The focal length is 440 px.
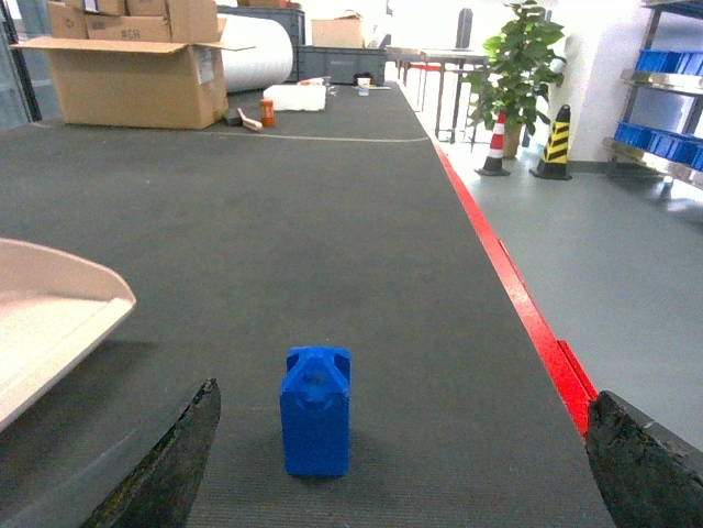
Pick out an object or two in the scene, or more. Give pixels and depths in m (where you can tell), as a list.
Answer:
- potted plant (522, 66)
- striped cone (551, 144)
- red strip (516, 298): 0.557 m

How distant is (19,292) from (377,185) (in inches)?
26.95

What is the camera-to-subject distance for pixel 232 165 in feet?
3.503

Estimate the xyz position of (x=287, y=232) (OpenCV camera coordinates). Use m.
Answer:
(-0.123, -0.067, 0.733)

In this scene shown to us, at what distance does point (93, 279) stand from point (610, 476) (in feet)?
1.519

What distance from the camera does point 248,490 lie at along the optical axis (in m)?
0.305

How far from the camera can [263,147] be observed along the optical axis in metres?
1.235

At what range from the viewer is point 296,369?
28.3 centimetres

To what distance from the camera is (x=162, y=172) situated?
100.6 cm

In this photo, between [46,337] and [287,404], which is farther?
[46,337]

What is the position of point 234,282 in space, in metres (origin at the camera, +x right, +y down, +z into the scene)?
(-0.165, 0.012, 0.573)

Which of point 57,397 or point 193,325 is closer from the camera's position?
point 57,397

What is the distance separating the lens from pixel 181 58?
1.311 m

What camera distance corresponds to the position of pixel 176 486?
81mm

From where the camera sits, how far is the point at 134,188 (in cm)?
90.3

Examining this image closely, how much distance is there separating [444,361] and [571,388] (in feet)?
0.389

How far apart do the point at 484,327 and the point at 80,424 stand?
399 mm

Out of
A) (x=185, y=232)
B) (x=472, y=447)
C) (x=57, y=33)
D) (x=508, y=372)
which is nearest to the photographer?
(x=472, y=447)
